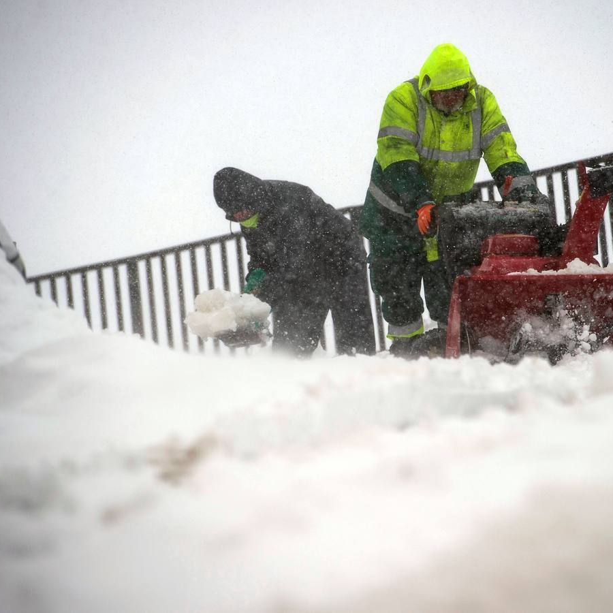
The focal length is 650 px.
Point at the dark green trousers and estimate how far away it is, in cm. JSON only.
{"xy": [407, 280], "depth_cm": 250.0}
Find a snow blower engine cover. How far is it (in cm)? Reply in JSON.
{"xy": [490, 224], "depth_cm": 207.9}
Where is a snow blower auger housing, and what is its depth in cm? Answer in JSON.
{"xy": [547, 277], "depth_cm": 195.2}
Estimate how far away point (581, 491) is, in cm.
80.2
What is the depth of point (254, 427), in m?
1.01
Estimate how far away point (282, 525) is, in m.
0.83
